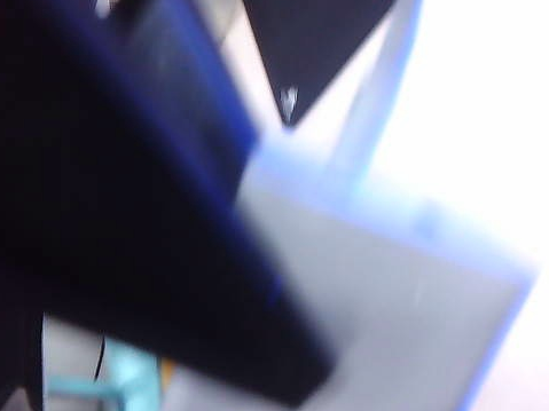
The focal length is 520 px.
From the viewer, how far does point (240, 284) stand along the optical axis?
6.4 centimetres

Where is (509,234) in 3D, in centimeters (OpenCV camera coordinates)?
(12.5, 1.5, 27.9)

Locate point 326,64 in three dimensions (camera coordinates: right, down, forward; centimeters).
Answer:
(4.2, -11.5, 41.9)

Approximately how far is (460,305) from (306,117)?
383 mm

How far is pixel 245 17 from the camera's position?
1.799 ft

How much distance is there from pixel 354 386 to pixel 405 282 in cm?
1.7

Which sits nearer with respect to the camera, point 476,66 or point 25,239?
point 25,239

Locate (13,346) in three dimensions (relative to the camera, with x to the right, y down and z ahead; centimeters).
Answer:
(-19.9, 10.7, 40.3)

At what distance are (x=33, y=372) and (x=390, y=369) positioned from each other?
39.4 cm

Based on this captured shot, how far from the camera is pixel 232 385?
0.238ft

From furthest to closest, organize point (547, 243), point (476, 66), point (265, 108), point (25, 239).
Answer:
point (265, 108), point (476, 66), point (547, 243), point (25, 239)

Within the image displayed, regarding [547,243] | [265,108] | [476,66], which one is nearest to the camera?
[547,243]

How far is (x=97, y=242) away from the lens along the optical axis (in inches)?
2.38

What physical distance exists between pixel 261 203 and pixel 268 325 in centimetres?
1.6

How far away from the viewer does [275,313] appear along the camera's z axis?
67 millimetres

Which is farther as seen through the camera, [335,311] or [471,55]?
[471,55]

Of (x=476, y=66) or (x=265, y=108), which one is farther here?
(x=265, y=108)

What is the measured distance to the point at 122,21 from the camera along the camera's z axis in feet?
0.345

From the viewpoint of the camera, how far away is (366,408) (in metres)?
0.075

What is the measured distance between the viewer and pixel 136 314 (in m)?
0.065

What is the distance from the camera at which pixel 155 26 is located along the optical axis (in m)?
0.103
